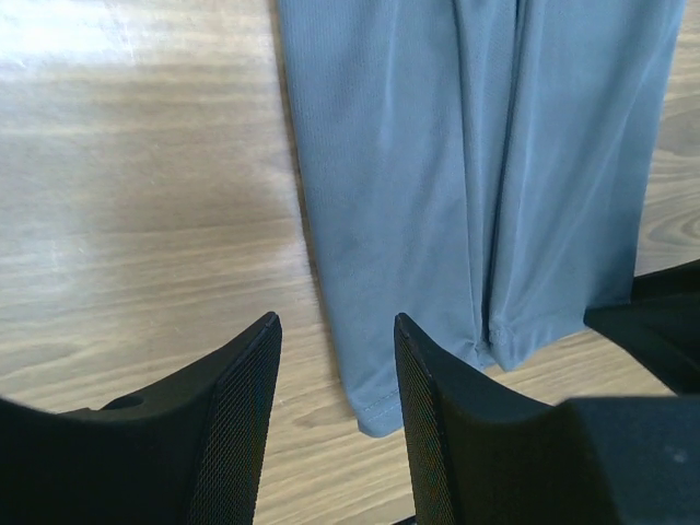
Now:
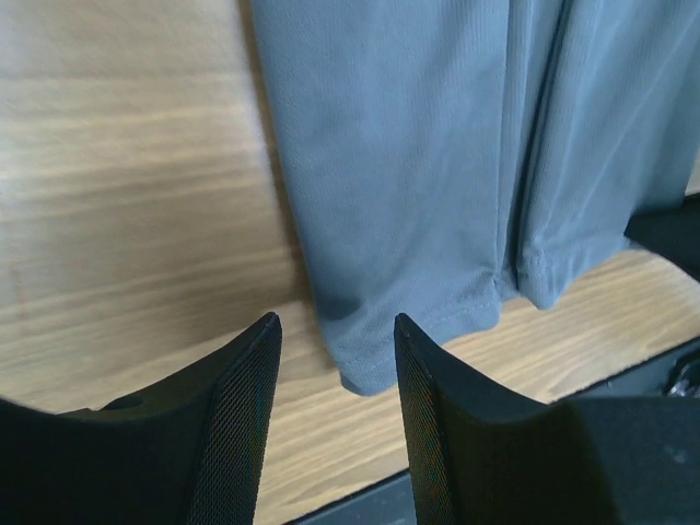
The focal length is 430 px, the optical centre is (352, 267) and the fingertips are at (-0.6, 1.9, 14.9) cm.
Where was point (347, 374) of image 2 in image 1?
[362, 419]
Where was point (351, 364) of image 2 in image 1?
[365, 411]
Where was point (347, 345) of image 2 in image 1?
[362, 396]
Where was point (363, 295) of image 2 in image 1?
[374, 358]
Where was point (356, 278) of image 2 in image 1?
[367, 346]
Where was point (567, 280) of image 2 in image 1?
[530, 350]
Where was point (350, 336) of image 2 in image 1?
[365, 389]
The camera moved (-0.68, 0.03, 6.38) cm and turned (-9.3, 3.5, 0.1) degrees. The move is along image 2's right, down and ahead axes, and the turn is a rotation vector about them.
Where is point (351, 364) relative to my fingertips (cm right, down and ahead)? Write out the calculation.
Match in image 1: (365, 411)
Lens distortion: small
Without the rotation = (365, 411) rotated by (9.3, -3.5, -0.1) degrees = (339, 337)
Parallax in y = 337 - 364 = -27 px
Pixels from centre = 337 - 267 = 70 px
Depth = (focal length * move down - pixels from centre * move ahead) / parallax = (430 * 0.03 - 70 * 6.38) / (-27) = (12.9 - 446.6) / (-27) = -433.7 / (-27) = 16.1 cm
Right of the camera = (x - centre x) * depth / focal length = (351 - 352) * 16.1 / 430 = 0.0 cm
Down from the camera = (y - centre y) * depth / focal length = (364 - 267) * 16.1 / 430 = 3.6 cm
Offset = (right, down, depth) - fingertips = (0.0, 3.6, 16.1) - (-0.6, 1.9, 14.9) = (0.6, 1.7, 1.2) cm
Is that point where the fingertips would close? no
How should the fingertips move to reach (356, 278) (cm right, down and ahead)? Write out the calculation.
Match in image 1: (367, 346)
Lens distortion: small
Without the rotation = (367, 346) rotated by (9.3, -3.5, -0.1) degrees = (341, 275)
Parallax in x = 341 - 356 = -15 px
Pixels from centre = 341 - 352 = -11 px
Depth = (focal length * move right - pixels from centre * move ahead) / parallax = (430 * (-0.68) - (-11) * 6.38) / (-15) = (-292.4 - (-70.18)) / (-15) = -222.22 / (-15) = 14.8 cm
Right of the camera = (x - centre x) * depth / focal length = (356 - 352) * 14.8 / 430 = 0.1 cm
Down from the camera = (y - centre y) * depth / focal length = (278 - 267) * 14.8 / 430 = 0.4 cm
Offset = (right, down, depth) - fingertips = (0.1, 0.4, 14.8) - (-0.6, 1.9, 14.9) = (0.7, -1.5, -0.1) cm
Is that point where the fingertips would close? maybe
